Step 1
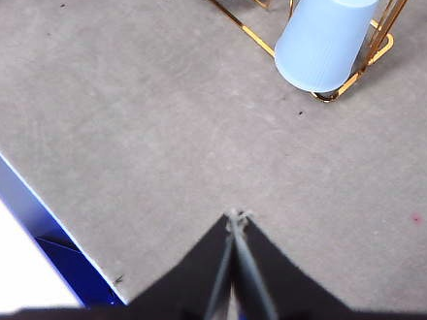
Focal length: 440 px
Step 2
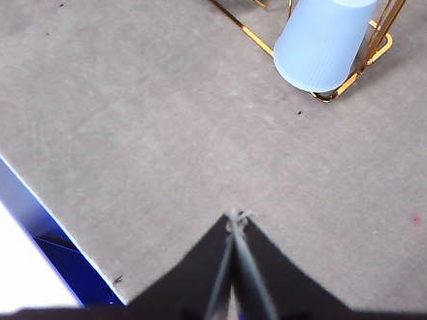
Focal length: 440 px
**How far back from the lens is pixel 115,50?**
19.2 in

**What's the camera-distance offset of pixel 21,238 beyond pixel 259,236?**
12.0 in

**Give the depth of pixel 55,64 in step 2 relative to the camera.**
18.8 in

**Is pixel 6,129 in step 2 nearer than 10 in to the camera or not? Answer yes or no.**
no

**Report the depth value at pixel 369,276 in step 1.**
16.2 in

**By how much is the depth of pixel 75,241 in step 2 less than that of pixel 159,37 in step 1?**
3.3 in

